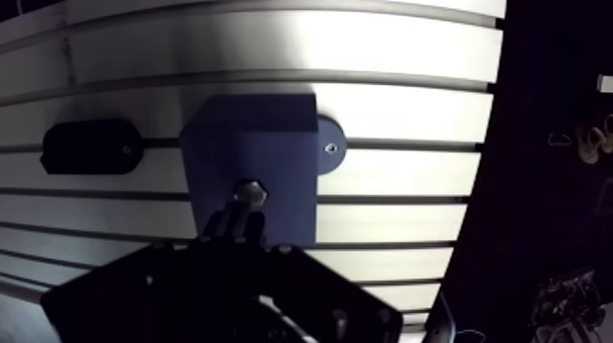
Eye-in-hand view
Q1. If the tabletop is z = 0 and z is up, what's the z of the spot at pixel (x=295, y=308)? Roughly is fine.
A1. 15cm.

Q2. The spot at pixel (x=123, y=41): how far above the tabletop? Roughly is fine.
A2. 0cm.

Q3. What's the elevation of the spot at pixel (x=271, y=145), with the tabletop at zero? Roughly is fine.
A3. 7cm.

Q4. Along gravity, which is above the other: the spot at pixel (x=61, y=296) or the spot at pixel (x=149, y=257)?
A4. The spot at pixel (x=61, y=296).

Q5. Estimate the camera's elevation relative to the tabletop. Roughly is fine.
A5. 23cm.

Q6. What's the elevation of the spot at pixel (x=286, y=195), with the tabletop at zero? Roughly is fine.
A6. 7cm.

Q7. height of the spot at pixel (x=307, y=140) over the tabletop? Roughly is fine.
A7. 7cm.

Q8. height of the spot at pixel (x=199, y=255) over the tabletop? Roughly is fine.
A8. 14cm.

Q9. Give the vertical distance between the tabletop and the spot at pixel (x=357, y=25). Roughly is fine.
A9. 0cm.

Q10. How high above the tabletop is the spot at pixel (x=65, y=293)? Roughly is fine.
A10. 17cm.

